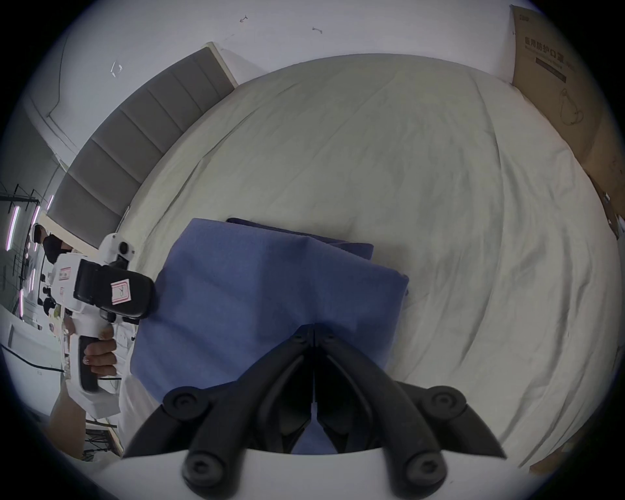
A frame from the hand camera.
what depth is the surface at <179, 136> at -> Along the camera's viewing axis, the surface at <179, 136> is 610 millimetres out.
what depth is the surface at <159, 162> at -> Along the camera's viewing axis, the surface at <159, 162> is 523 millimetres out.
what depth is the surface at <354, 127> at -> Along the camera's viewing axis, the surface at <354, 127> is 211 millimetres out.
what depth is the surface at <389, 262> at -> Along the camera's viewing axis, the surface at <389, 262> is 131 millimetres out.
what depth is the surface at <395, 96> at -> Along the camera's viewing axis, the surface at <395, 96> is 229 millimetres out.
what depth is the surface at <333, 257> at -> Along the camera's viewing axis, the surface at <333, 257> is 120 millimetres out.
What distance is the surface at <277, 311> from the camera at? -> The distance from the camera to the surface at <277, 311> is 128 millimetres.
